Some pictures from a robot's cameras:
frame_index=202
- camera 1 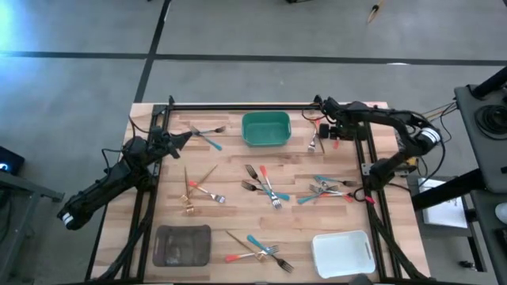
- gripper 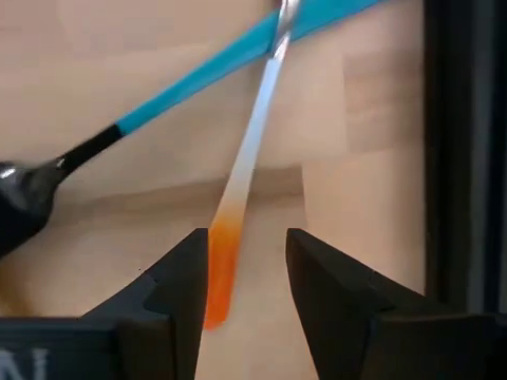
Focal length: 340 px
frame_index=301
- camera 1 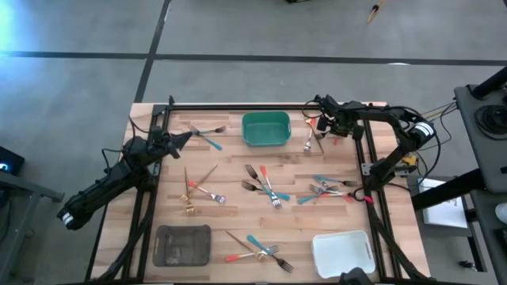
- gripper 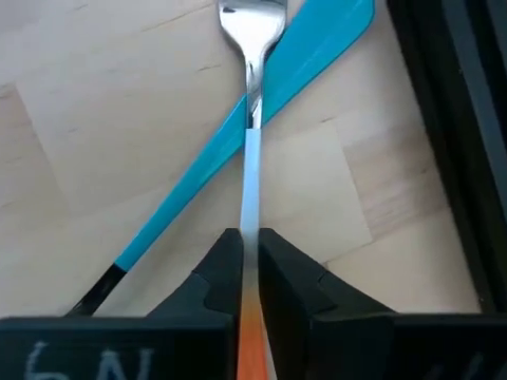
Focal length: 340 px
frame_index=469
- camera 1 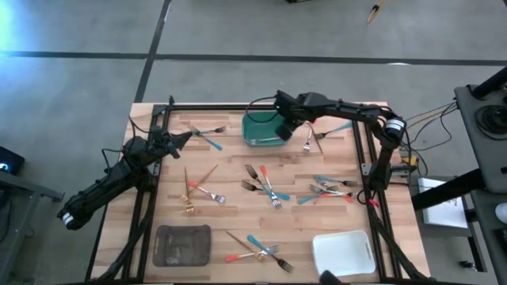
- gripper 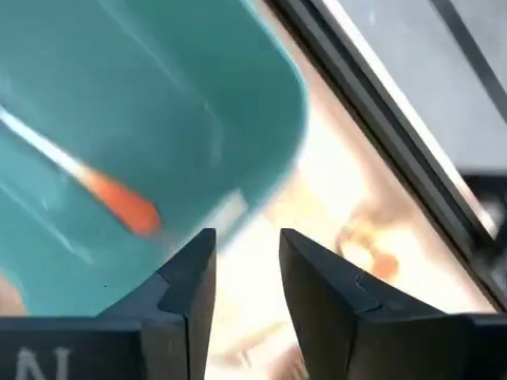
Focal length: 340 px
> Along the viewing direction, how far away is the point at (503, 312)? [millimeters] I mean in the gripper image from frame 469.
Roughly 294 millimetres
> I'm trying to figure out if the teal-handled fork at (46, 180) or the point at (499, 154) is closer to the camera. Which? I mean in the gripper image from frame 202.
The teal-handled fork at (46, 180)
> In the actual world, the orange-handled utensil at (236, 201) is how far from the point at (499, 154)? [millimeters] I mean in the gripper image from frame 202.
Roughly 95 millimetres
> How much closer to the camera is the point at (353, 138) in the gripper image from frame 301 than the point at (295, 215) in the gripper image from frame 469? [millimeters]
119 millimetres
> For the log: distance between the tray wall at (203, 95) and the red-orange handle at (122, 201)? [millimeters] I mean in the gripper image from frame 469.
Roughly 76 millimetres
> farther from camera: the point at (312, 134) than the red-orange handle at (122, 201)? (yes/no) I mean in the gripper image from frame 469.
Yes
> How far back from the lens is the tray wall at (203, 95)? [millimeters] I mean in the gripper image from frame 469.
Roughly 196 millimetres
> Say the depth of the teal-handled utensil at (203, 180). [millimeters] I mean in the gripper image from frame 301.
Roughly 101 millimetres
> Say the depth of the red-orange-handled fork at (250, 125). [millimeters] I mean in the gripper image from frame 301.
Roughly 101 millimetres
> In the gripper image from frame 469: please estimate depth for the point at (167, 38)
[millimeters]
Roughly 180 millimetres
